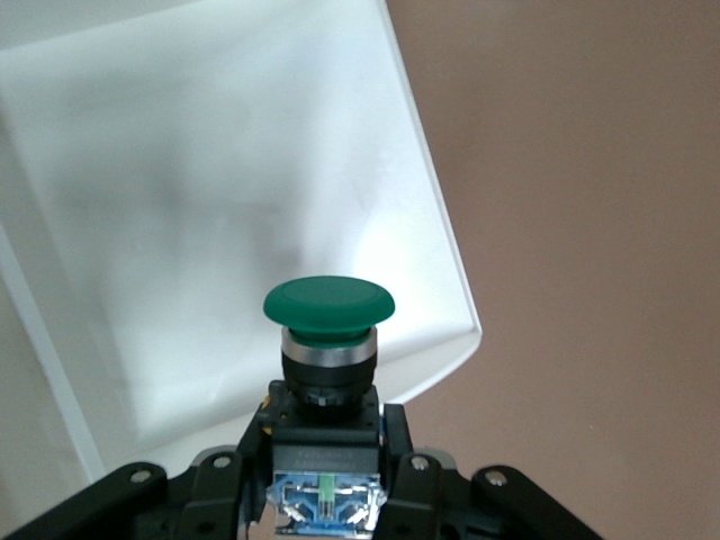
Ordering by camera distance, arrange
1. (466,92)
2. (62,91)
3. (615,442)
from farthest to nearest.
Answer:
1. (615,442)
2. (466,92)
3. (62,91)

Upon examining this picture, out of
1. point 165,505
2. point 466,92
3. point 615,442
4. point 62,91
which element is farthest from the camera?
point 615,442

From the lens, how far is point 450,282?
0.292 meters

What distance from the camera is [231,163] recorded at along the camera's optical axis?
269 mm

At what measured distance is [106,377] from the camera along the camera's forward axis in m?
0.266

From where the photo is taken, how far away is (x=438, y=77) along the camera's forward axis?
1.159 feet

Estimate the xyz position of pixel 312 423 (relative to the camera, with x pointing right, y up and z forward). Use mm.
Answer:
(-15, -44, 127)

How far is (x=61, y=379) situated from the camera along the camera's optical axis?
0.264 meters

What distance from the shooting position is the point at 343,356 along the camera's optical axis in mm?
123

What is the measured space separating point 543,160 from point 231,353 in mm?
293

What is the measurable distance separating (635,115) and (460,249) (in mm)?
191

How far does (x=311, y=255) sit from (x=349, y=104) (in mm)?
99

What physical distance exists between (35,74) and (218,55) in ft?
0.339

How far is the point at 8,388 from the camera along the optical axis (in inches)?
10.27

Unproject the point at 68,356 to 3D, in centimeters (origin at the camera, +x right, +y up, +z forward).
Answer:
(-17.9, -5.1, 26.2)

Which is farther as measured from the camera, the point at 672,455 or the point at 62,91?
the point at 672,455

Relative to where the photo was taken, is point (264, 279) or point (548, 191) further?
point (548, 191)

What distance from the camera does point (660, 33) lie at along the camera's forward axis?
0.368 m

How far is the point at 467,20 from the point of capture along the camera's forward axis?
0.352 meters

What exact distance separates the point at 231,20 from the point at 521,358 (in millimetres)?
337

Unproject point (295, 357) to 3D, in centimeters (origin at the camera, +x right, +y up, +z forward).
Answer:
(-1.9, -2.5, 12.5)

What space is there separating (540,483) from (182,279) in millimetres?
351

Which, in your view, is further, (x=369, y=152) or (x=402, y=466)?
(x=369, y=152)

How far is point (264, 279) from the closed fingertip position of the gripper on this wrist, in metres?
0.136

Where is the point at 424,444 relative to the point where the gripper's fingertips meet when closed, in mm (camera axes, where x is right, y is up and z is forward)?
(65, -91, 213)

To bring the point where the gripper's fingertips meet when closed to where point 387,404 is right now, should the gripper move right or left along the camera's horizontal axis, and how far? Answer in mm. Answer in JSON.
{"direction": "right", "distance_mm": 20}

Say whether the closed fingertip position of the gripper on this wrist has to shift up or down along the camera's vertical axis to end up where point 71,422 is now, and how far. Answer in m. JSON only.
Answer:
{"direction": "down", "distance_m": 0.034}
